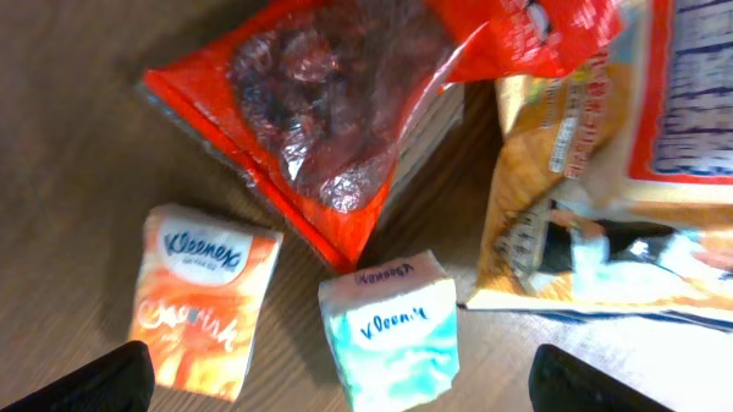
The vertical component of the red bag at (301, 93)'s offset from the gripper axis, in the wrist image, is 53 mm up.
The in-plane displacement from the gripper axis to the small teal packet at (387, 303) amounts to 19 mm to the right and 25 mm down.
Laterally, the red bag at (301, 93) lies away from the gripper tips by 14 mm to the left.
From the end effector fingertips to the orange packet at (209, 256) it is 83 mm.
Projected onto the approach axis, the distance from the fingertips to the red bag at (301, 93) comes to 78 mm.
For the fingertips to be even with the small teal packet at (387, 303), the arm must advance 58 mm.
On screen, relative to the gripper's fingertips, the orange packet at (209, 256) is higher.
